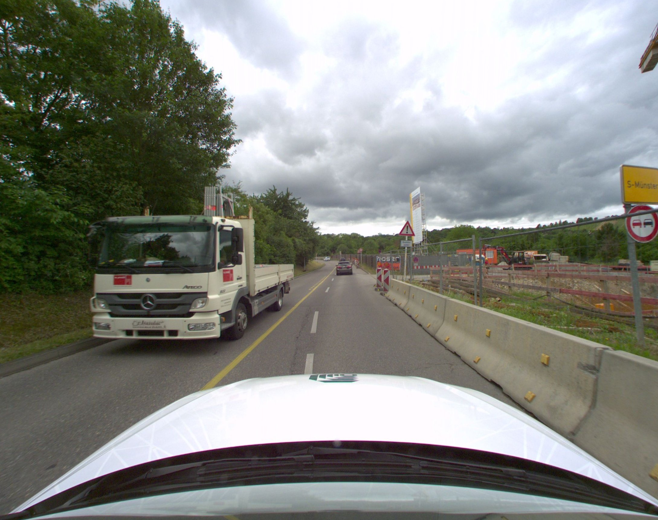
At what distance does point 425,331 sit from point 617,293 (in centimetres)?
568

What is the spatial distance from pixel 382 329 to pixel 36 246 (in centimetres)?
862

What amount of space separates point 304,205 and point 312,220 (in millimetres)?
11377

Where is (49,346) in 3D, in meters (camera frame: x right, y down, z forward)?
(-4.83, 1.47, 5.04)

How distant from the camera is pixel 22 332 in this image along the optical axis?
19.2 feet

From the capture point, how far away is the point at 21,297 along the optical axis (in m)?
6.75

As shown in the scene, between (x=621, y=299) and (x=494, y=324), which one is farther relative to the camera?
(x=621, y=299)

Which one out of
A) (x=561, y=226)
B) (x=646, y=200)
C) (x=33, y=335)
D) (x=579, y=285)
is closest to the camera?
(x=561, y=226)

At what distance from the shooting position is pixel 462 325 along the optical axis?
505cm

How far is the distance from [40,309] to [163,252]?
10.5 ft

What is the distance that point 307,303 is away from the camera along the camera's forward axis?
1123cm

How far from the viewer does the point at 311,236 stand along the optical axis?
44.7 meters

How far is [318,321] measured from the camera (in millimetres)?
7845

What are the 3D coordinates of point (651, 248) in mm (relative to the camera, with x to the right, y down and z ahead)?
(67408, -2280, 61421)

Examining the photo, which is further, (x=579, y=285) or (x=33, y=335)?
(x=579, y=285)

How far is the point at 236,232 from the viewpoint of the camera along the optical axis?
6097mm

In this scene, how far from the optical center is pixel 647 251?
61.1m

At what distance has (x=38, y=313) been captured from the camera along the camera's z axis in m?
6.64

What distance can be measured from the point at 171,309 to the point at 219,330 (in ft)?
2.96

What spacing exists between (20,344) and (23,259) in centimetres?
254

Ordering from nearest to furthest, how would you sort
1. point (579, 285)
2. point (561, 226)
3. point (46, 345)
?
point (561, 226) → point (46, 345) → point (579, 285)

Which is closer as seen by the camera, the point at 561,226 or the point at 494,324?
the point at 561,226

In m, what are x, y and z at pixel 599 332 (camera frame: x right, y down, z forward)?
(4.80, 1.27, 5.19)
